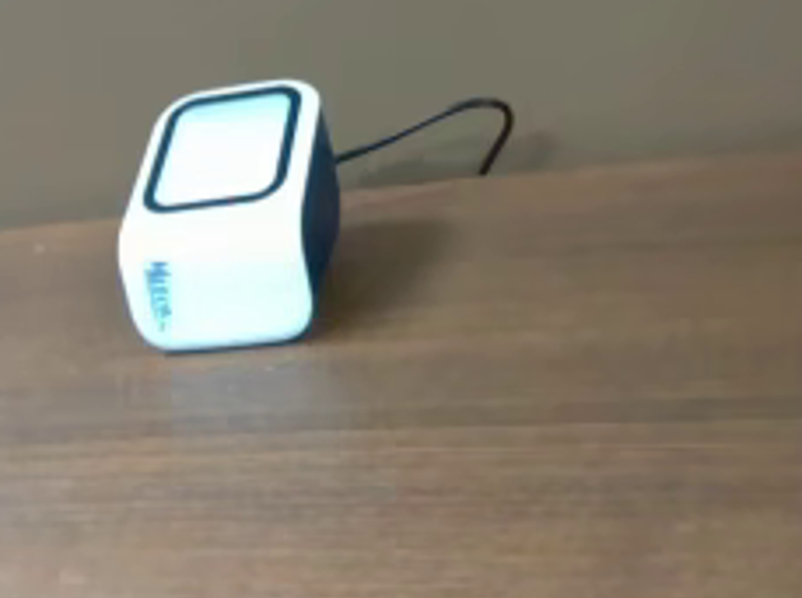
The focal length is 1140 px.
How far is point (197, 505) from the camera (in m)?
0.43
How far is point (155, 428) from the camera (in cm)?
48.5
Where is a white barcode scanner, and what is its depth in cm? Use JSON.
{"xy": [236, 197], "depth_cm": 52.4}
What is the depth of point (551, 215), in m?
0.59
